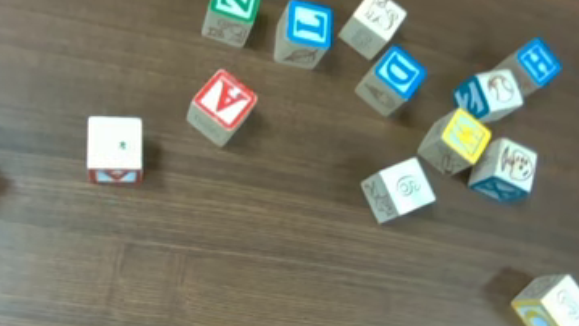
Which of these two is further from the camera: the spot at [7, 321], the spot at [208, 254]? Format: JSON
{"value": "spot at [208, 254]"}
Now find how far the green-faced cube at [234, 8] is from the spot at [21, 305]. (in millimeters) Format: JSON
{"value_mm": 216}
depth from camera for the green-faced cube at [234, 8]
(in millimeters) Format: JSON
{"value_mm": 334}
